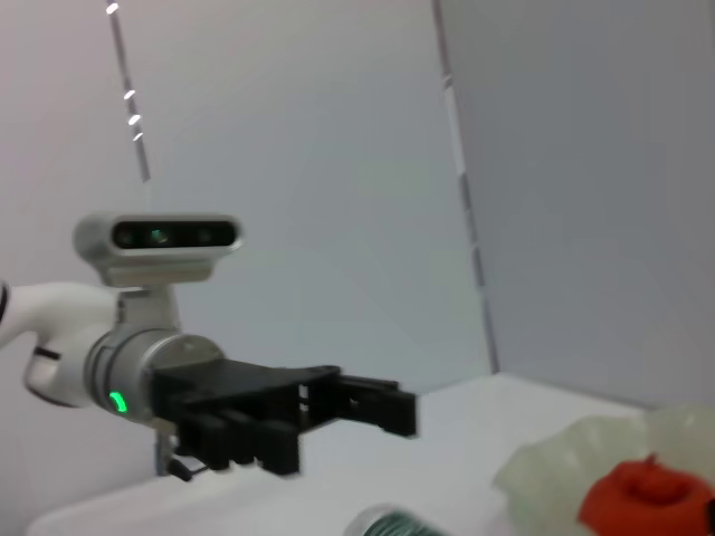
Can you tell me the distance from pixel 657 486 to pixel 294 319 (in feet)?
1.774

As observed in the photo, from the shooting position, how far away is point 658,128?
0.617 metres

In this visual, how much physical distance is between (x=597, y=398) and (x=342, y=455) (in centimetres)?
29.1

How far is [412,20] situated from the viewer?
90.2 cm

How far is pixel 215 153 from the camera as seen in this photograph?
0.832m

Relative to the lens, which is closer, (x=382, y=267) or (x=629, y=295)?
(x=629, y=295)

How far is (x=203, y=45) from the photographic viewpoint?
824 millimetres

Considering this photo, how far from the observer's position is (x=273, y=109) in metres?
0.851

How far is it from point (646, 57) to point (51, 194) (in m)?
0.640

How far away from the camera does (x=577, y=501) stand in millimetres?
476

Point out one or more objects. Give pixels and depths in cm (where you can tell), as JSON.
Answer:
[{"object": "bottle", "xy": [385, 523]}, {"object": "plate", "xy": [559, 481], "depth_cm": 48.8}]

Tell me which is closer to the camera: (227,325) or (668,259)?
(668,259)

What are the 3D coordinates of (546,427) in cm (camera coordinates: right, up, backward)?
(18.8, -16.3, -70.5)

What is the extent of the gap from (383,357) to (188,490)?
303 millimetres

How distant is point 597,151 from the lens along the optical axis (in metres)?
0.692

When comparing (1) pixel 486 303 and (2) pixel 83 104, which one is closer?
(2) pixel 83 104

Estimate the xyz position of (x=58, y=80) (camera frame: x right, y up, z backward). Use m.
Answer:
(-0.349, 0.215, -0.778)

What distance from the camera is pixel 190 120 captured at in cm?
82.3
